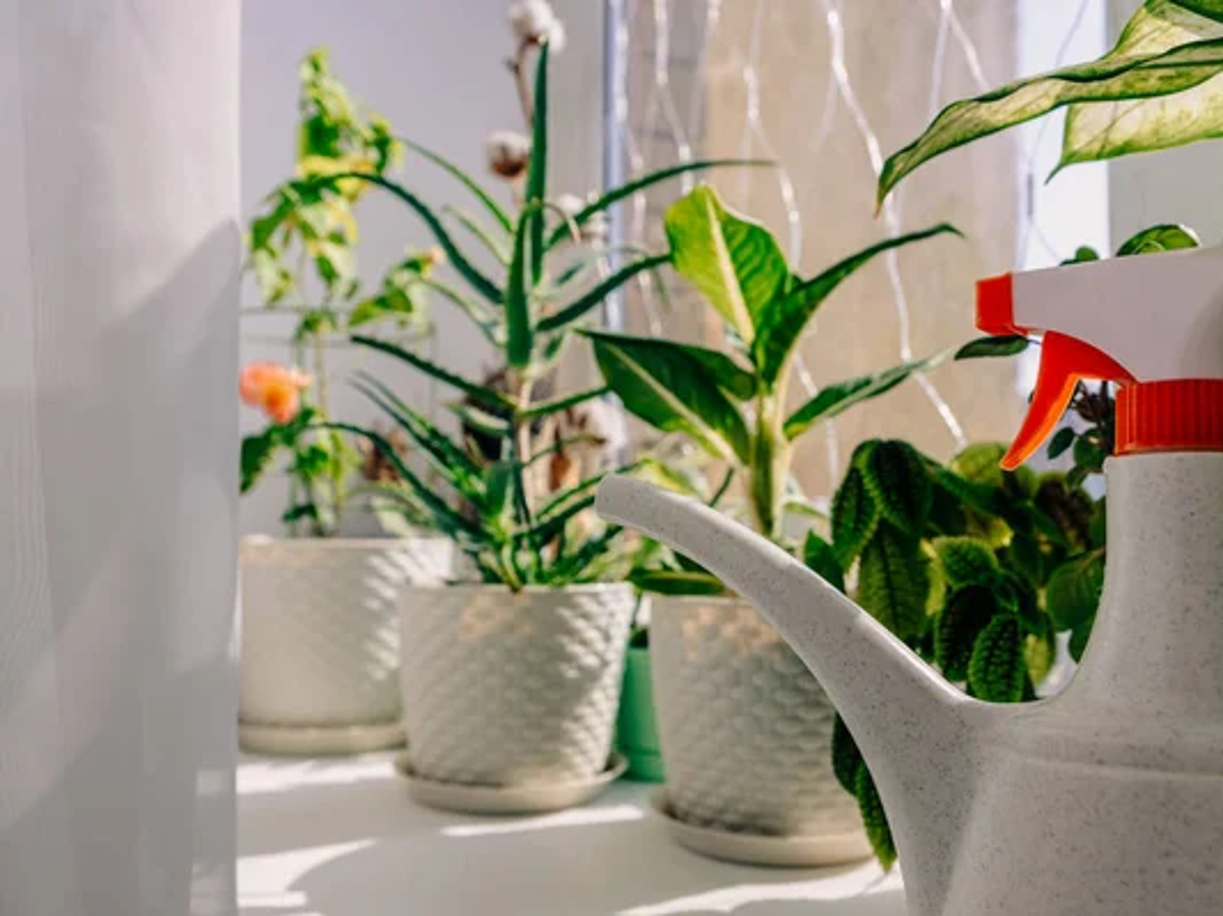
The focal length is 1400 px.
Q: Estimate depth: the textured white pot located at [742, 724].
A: I'd say 73.5 cm.
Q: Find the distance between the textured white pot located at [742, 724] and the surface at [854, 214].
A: Roughly 48.9 cm in a straight line.
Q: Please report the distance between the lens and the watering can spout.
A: Roughly 47.8 cm.
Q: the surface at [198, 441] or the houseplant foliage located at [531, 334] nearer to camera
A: The surface at [198, 441] is in front.
